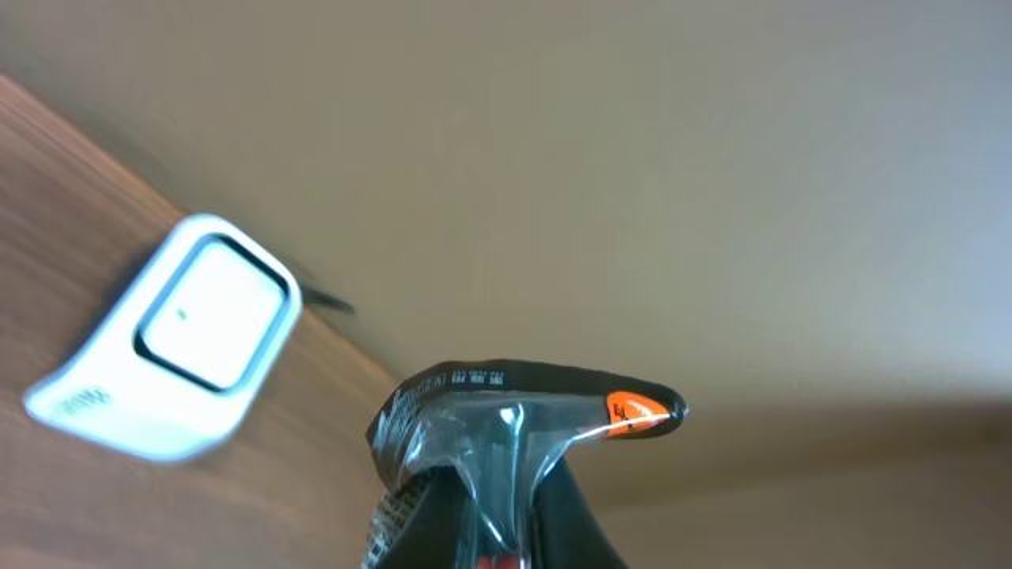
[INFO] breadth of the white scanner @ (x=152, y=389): 9.3 cm.
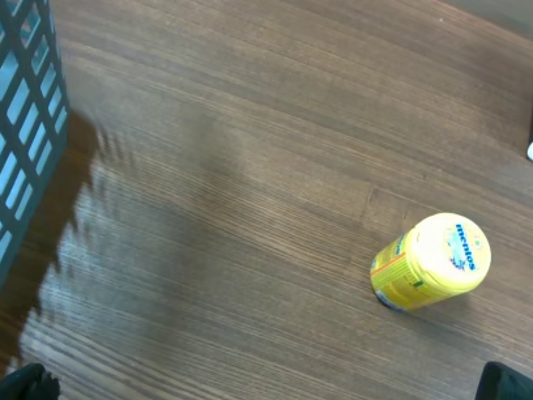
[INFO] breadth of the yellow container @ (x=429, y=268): 5.4 cm.
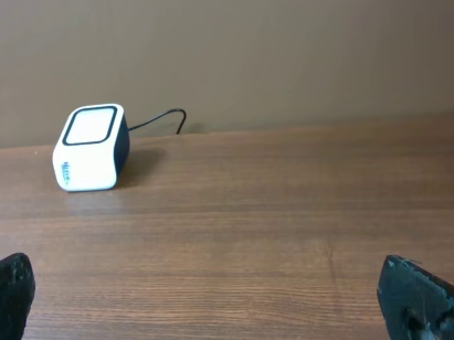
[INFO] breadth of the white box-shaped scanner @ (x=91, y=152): 10.1 cm.
